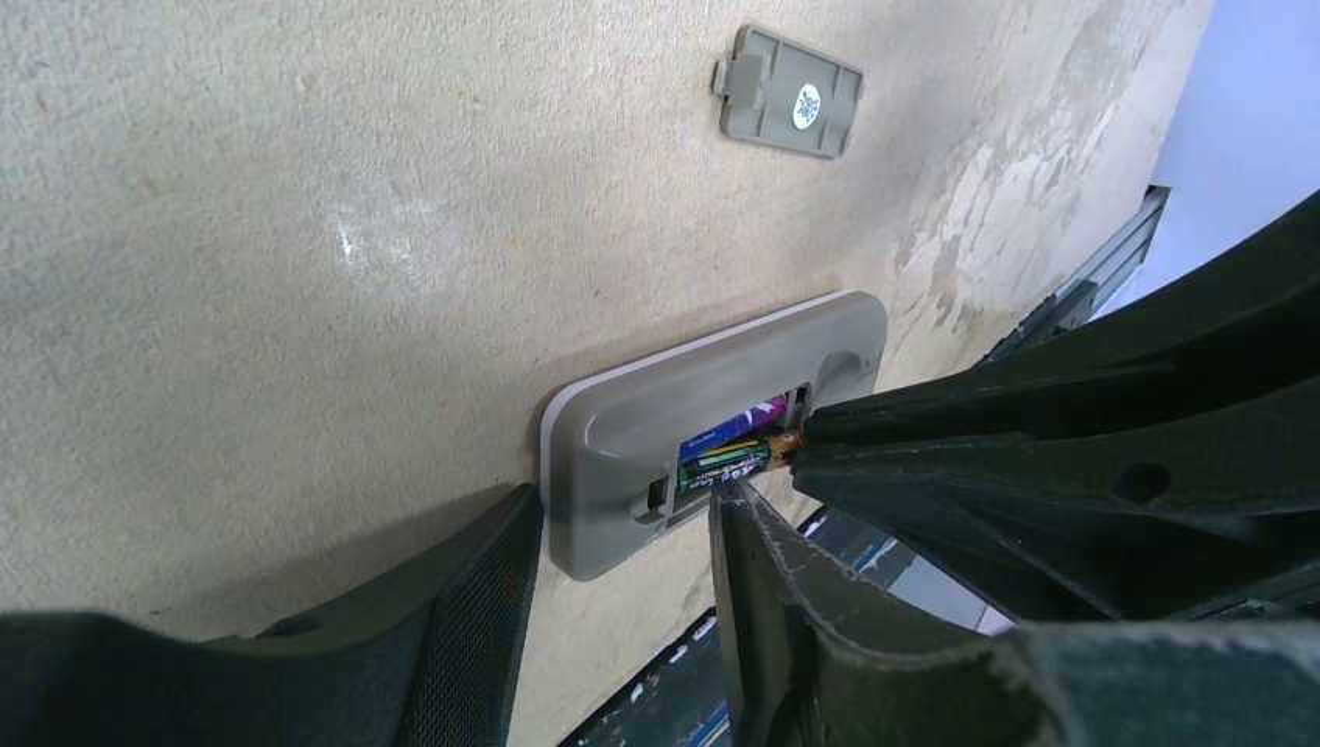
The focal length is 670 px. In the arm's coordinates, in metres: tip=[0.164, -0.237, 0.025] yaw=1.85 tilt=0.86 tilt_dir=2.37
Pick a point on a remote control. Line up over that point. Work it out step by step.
Remote control: at (623, 428)
Going straight down, the gripper lands at: (633, 488)
Gap right in the image: about -0.001 m
Gap up in the image: about 0.014 m
Image right, in the arm's axes = (cos(yaw), sin(yaw)) = (cos(1.85), sin(1.85)) = (-0.276, 0.961)
Image up, in the arm's axes = (-sin(yaw), cos(yaw)) = (-0.961, -0.276)
Move = gap right * image right + gap up * image up = -0.001 * (-0.276, 0.961) + 0.014 * (-0.961, -0.276) = (-0.013, -0.005) m
Target = tip + move = (0.164, -0.237) + (-0.013, -0.005) = (0.151, -0.242) m
Distance to move = sqrt((-0.013)^2 + (-0.005)^2) = 0.014 m
Lined up to begin with (within 0.02 m)? 0.014 < 0.02, so yes
